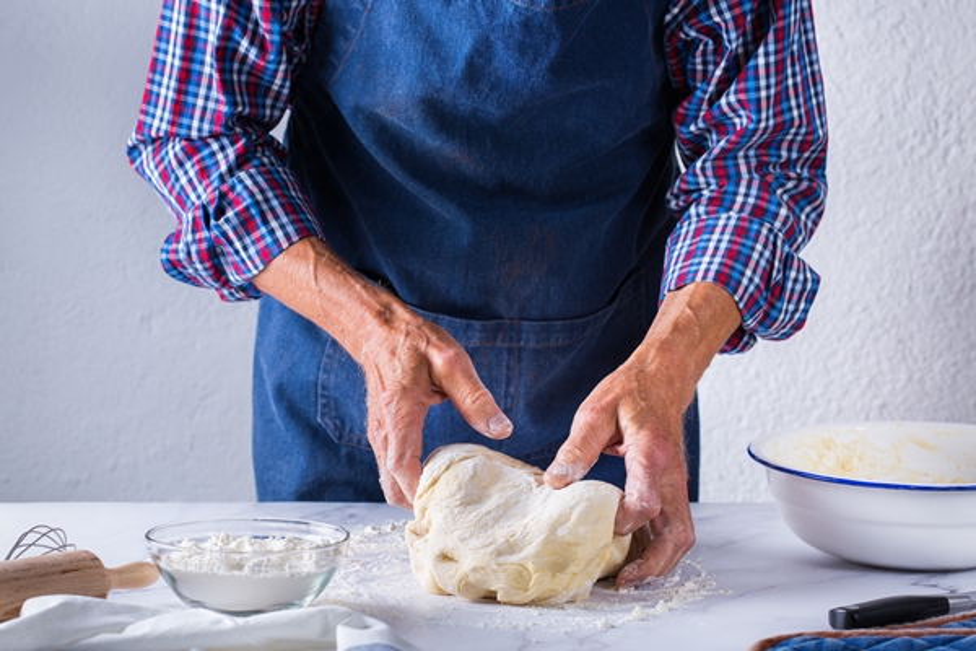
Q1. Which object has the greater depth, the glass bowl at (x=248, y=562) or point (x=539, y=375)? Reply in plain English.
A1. Of the glass bowl at (x=248, y=562) and point (x=539, y=375), the one farther from the camera is point (x=539, y=375).

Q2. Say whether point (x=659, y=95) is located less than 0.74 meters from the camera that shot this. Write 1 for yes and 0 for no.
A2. 0

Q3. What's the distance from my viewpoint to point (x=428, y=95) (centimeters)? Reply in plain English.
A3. Along the camera's viewing axis, point (x=428, y=95) is 167.0 centimeters out.

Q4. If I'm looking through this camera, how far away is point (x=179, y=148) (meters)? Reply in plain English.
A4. The depth of point (x=179, y=148) is 1.668 meters.

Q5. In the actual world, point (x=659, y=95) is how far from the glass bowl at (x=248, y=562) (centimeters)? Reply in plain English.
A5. The glass bowl at (x=248, y=562) lies at a distance from point (x=659, y=95) of about 72.7 centimeters.

